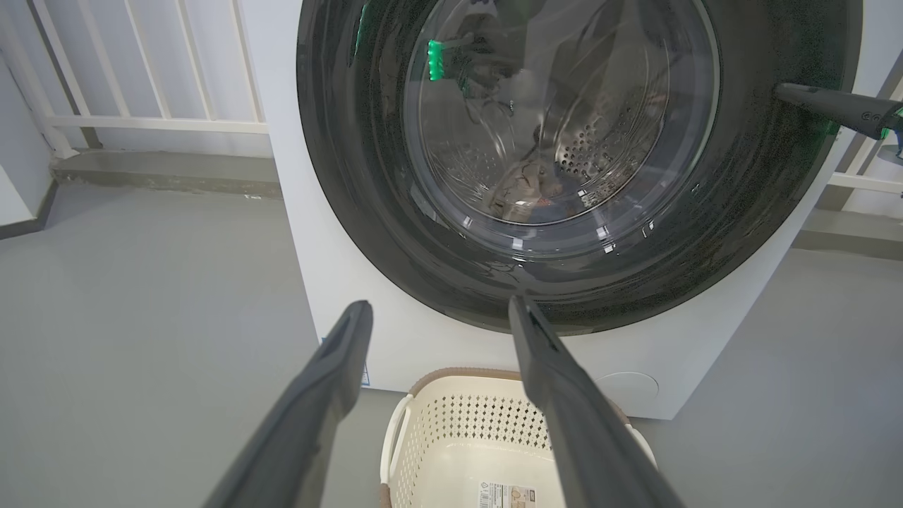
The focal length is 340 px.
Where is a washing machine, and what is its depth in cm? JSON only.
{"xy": [547, 150], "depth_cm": 34.2}
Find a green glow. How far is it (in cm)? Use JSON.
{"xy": [434, 48], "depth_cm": 30.0}
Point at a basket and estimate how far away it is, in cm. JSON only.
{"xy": [468, 457], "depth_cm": 48.1}
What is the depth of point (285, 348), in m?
0.632
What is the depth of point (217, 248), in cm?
85.6
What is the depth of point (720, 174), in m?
0.298
